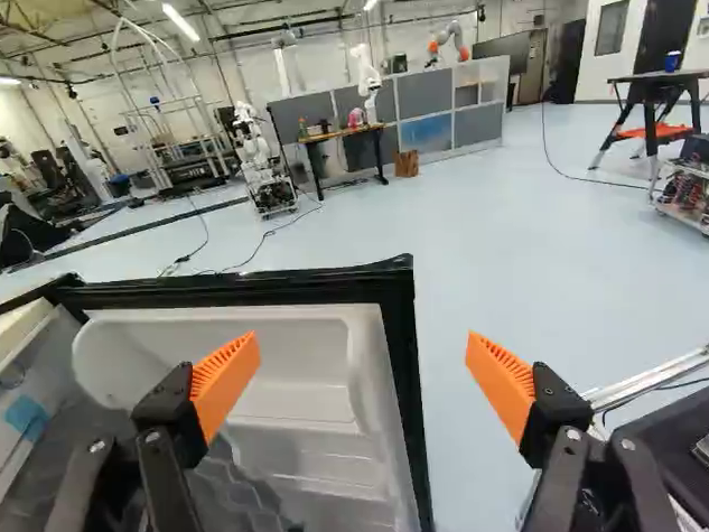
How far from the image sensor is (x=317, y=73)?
6.815 m

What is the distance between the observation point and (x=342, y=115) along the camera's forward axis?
359.5 centimetres

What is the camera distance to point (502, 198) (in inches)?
99.02

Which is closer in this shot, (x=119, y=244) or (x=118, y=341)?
(x=118, y=341)

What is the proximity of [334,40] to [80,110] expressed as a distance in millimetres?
6217

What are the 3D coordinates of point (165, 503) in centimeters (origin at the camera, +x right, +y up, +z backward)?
(-5.8, -7.3, -7.9)

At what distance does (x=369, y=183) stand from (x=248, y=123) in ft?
5.756

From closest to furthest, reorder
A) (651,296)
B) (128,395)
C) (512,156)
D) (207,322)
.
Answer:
(207,322) → (128,395) → (651,296) → (512,156)

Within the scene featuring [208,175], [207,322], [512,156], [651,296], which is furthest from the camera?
[208,175]

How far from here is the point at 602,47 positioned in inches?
213.42

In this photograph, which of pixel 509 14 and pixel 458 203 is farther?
pixel 509 14

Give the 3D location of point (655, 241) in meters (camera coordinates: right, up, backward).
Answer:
(1.866, 0.154, -1.545)

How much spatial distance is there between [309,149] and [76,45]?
6.801 m

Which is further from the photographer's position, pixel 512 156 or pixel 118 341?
pixel 512 156

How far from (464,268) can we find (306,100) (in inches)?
117.56

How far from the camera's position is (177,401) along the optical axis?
0.112m

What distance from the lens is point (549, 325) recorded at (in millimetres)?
1179

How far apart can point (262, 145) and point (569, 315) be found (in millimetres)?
3068

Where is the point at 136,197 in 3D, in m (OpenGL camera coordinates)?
(-4.721, 1.473, -5.988)

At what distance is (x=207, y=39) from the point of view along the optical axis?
6.247m

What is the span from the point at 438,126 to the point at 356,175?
4.626 feet

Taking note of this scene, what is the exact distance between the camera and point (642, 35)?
15.337ft

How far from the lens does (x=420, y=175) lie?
3.760 metres
